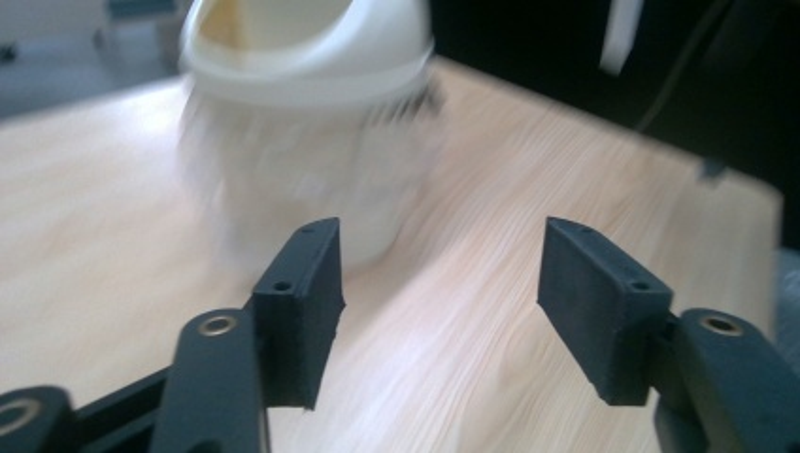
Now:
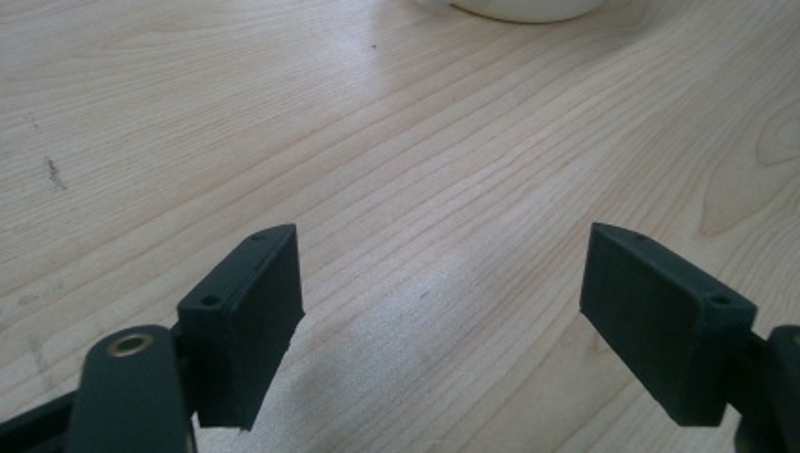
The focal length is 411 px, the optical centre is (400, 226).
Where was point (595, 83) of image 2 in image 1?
[382, 324]
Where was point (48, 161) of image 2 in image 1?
out of view
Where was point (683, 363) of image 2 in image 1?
on the gripper
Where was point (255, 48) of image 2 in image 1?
[82, 342]
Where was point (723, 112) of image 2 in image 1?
[480, 332]
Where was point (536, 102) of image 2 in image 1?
[333, 354]
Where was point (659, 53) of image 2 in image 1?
[434, 284]
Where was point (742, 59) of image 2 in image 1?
[495, 278]
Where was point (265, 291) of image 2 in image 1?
on the gripper
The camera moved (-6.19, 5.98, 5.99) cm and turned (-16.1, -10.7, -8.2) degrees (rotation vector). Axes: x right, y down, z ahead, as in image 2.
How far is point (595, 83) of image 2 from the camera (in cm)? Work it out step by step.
Same point in image 1: (382, 324)
Lens distortion: small
With the camera's turn undone = (382, 324) rotated by (16.1, 10.7, 8.2) degrees = (453, 209)
Disparity in x = 453 - 595 = -142 px
Pixels from centre = 453 - 400 = 53 px
Depth = (focal length * move right - pixels from centre * move ahead) / disparity = (411 * (-6.19) - 53 * 5.99) / (-142) = (-2544.09 - 317.47) / (-142) = -2861.56 / (-142) = 20.2 cm
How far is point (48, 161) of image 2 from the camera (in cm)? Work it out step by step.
Same point in image 1: out of view, so can't triangulate
Estimated depth ~ 15.8 cm
